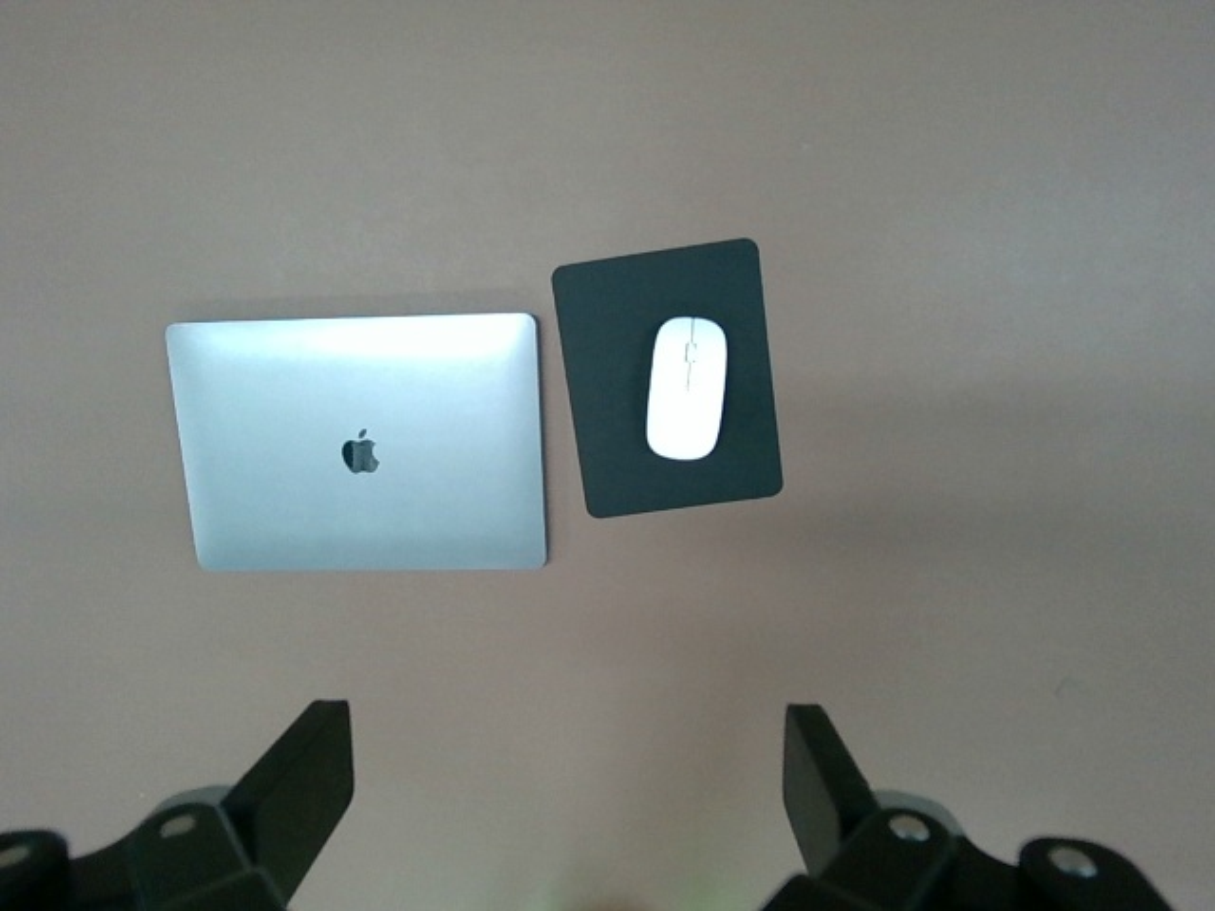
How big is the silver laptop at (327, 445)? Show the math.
Real span ~ 30.4 cm
Edges: (182, 450), (540, 440)
Apparent span = sqrt((540 - 182)**2 + (450 - 440)**2) = 358 px
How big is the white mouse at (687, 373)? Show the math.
Real span ~ 11.0 cm
Edges: (679, 460), (693, 318)
Apparent span = sqrt((693 - 679)**2 + (460 - 318)**2) = 143 px
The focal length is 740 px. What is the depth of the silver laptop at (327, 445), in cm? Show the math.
Distance = focal length * real span / apparent span = 740 * 30.4 / 358 = 62.8 cm
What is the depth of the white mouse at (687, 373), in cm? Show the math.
Distance = focal length * real span / apparent span = 740 * 11.0 / 143 = 56.9 cm
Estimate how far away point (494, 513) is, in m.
0.616
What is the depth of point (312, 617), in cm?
64.6
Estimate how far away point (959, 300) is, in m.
0.576
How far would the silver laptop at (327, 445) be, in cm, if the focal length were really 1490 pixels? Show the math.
Distance = focal length * real span / apparent span = 1490 * 30.4 / 358 = 126.5 cm
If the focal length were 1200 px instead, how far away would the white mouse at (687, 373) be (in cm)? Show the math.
Distance = focal length * real span / apparent span = 1200 * 11.0 / 143 = 92.3 cm
